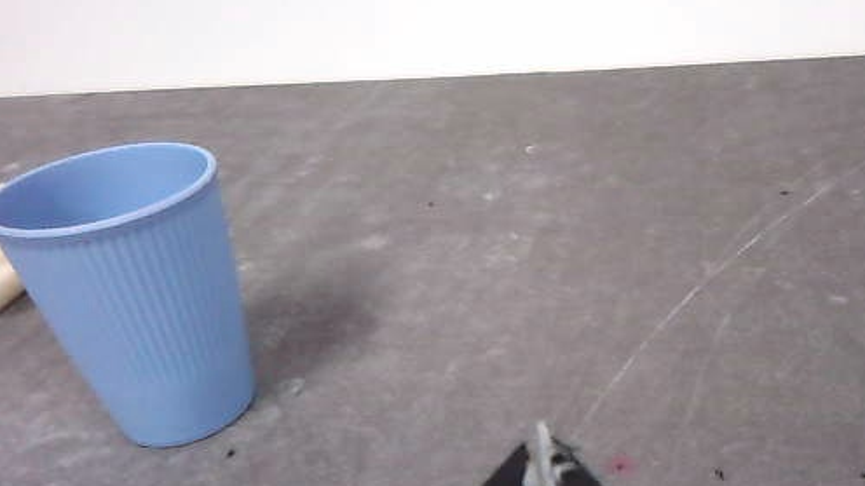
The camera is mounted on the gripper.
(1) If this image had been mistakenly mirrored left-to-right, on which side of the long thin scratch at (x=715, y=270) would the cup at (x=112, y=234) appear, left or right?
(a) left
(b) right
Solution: (b)
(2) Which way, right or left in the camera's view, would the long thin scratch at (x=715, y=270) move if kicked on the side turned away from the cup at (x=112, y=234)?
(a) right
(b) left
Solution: (b)
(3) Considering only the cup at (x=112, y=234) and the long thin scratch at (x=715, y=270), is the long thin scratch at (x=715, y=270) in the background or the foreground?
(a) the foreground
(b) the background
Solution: (b)
